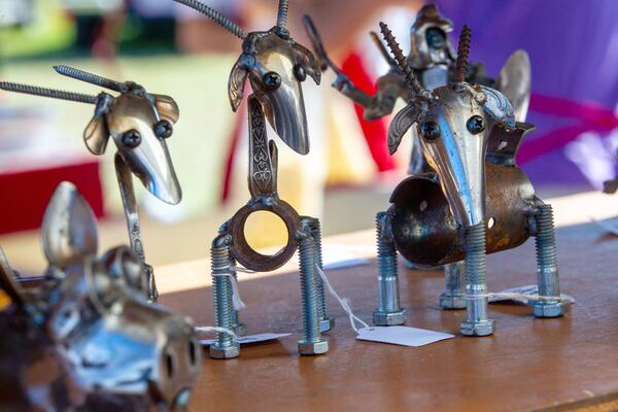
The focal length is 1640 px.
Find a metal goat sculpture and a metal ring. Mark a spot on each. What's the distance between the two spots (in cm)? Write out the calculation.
Metal goat sculpture: pixel (464, 196), depth ≈ 91.8 cm
Metal ring: pixel (248, 250), depth ≈ 95.2 cm
Offset across the image ≈ 12.6 cm
Depth offset = 95.2 - 91.8 = 3.4 cm
Straight-line distance = sqrt(offset across the image^2 + depth offset^2) = sqrt(12.6^2 + 3.4^2) = 13.1 cm
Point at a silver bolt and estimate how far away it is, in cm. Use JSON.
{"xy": [309, 293], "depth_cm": 93.3}
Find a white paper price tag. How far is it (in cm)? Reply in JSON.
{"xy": [402, 336], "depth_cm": 96.3}
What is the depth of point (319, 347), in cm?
93.8
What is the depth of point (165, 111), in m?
0.918
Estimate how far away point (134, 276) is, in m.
0.742
